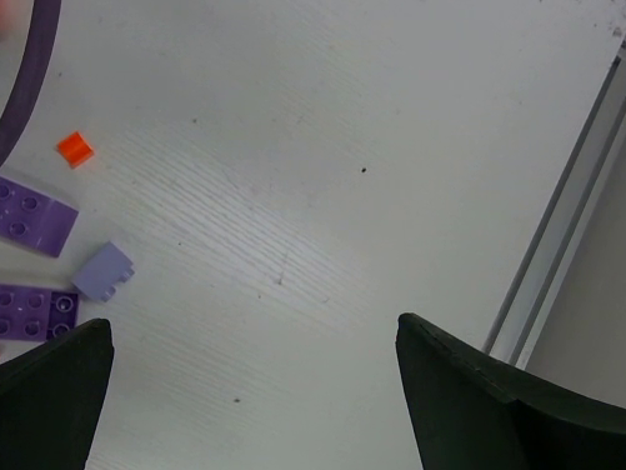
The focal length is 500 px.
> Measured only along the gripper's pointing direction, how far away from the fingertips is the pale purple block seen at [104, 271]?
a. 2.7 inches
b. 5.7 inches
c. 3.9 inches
c. 3.9 inches
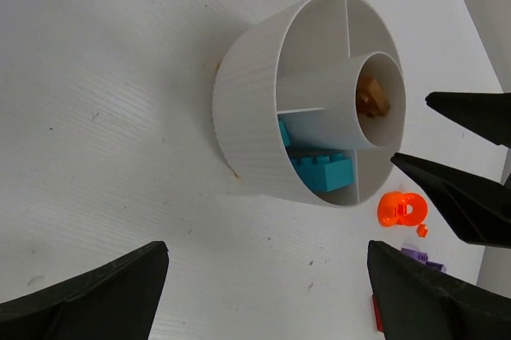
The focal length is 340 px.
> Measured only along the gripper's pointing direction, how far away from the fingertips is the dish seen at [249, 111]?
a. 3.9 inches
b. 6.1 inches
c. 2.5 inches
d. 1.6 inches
a. 3.9 inches
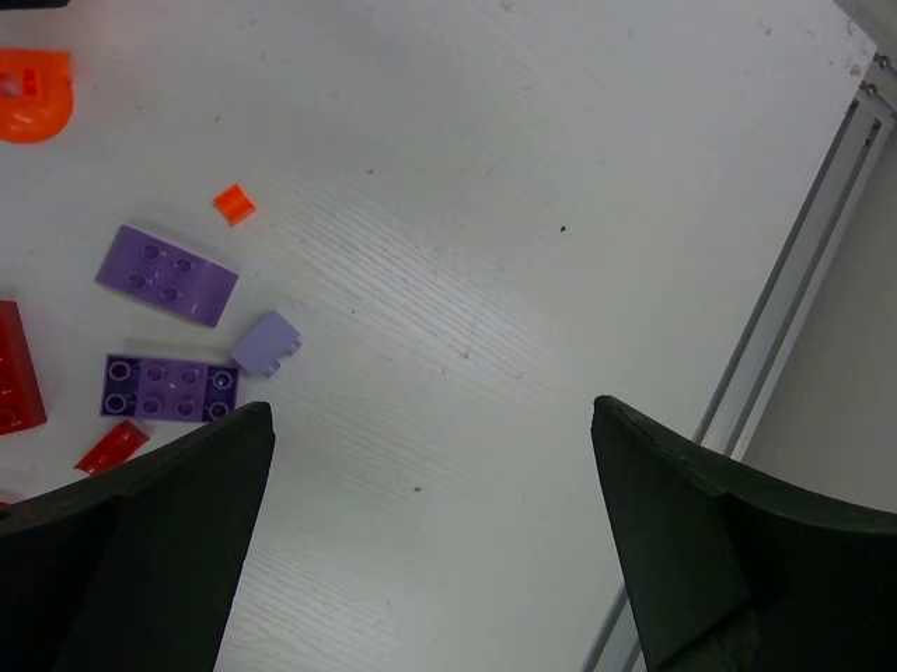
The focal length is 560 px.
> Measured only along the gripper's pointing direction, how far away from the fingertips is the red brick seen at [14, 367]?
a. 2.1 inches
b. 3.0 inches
b. 3.0 inches
